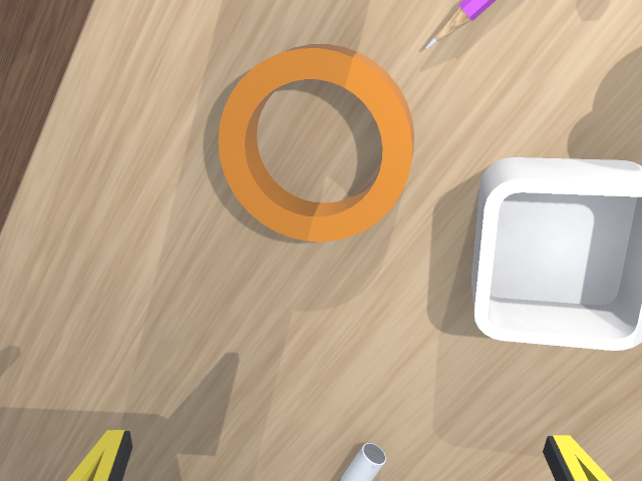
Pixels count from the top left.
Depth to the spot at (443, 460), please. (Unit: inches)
16.5in.
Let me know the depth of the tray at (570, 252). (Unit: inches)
13.5in.
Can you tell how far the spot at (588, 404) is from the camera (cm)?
38.0cm.
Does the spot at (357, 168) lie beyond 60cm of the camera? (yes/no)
No.
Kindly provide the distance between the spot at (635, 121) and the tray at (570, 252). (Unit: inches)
3.0in.
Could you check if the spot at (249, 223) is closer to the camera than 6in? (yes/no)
No.
